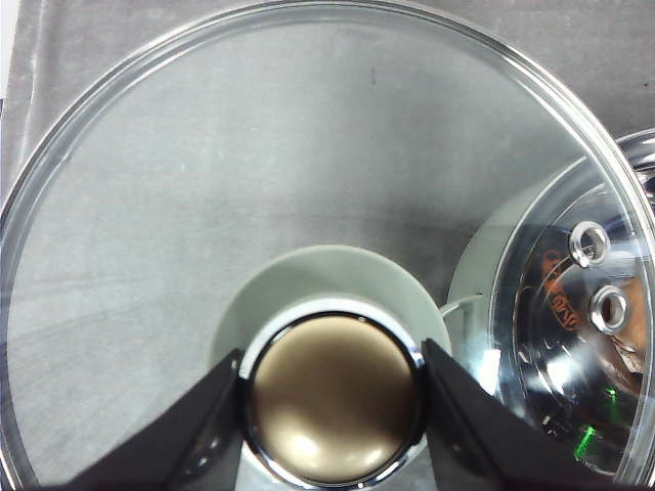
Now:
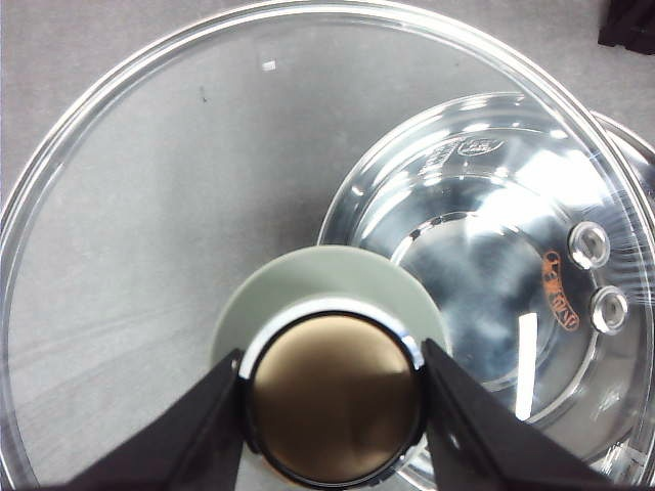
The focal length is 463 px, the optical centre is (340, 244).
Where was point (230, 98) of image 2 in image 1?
[399, 84]
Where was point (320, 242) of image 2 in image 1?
[502, 246]
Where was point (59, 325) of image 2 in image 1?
[205, 271]
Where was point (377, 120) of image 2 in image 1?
[547, 129]
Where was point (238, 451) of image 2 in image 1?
on the gripper
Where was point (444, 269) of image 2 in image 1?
hidden
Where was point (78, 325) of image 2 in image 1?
[221, 275]
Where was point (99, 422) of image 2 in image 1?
hidden
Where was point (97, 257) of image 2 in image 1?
[249, 215]
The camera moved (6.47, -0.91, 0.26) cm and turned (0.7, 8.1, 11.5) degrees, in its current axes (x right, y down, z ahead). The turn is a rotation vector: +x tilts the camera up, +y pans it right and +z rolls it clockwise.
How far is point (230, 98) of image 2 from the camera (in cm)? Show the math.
In image 1: (399, 84)
Lens distortion: small
Without the rotation = (399, 84) rotated by (-0.7, -8.1, -11.5) degrees = (301, 89)
Shift in x = 301 - 230 = 71 px
Pixels from centre = 301 - 340 = -39 px
Depth = (focal length · move right - pixels from centre · move ahead) / shift = (463 · 6.47 - (-39) · 0.26) / 71 = (2995.61 - (-10.14)) / 71 = 3005.75 / 71 = 42.3 cm
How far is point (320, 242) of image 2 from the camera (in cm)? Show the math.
In image 1: (502, 246)
Lens distortion: small
Without the rotation = (502, 246) rotated by (-0.7, -8.1, -11.5) degrees = (430, 227)
Shift in x = 430 - 320 = 110 px
Pixels from centre = 430 - 340 = 90 px
Depth = (focal length · move right - pixels from centre · move ahead) / shift = (463 · 6.47 - 90 · 0.26) / 110 = (2995.61 - 23.4) / 110 = 2972.21 / 110 = 27.0 cm
